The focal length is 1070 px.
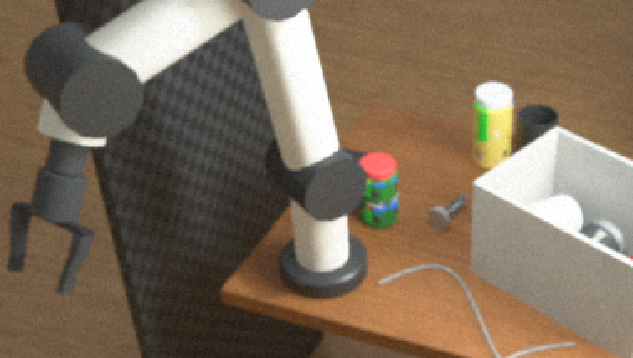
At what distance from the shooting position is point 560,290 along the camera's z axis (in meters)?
1.493

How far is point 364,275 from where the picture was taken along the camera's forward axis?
162.4 cm

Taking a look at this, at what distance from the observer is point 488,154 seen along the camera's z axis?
1827mm

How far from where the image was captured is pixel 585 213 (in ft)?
5.458

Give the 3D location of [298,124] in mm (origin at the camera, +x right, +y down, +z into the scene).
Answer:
(-22, -71, 1443)

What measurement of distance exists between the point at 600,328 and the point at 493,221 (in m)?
0.219

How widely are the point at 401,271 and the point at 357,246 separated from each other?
0.077m

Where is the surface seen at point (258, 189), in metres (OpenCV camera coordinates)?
(-0.106, 0.021, 2.035)

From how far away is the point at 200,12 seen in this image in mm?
1306

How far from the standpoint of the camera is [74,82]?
1281mm

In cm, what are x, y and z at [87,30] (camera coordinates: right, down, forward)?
(-27.3, -17.7, 136.3)

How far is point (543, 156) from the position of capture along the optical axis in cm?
163.3

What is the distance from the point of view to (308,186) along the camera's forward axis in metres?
1.475

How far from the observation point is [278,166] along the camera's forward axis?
5.024 feet
